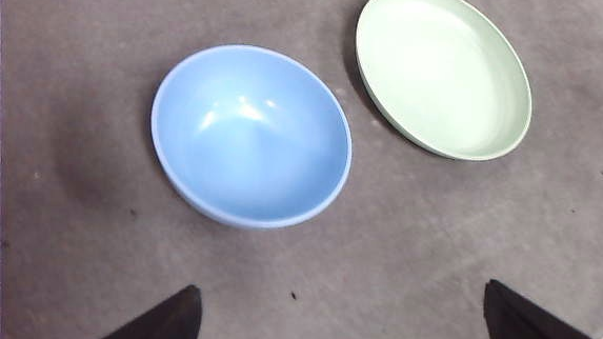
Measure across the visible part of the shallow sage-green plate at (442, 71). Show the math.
Actual size ≈ 20.1 cm
Opposite edges: (368, 0), (515, 148)
Size in pixels = sqrt((515 - 368)^2 + (148 - 0)^2) = 209 px
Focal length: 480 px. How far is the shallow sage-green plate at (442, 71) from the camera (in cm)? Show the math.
Depth = focal length * actual size / size in pixels = 480 * 20.1 / 209 = 46.2 cm
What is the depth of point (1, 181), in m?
0.30
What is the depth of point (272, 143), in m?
0.37
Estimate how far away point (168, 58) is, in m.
0.38
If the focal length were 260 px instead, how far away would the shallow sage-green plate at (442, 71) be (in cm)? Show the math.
Depth = focal length * actual size / size in pixels = 260 * 20.1 / 209 = 25.0 cm
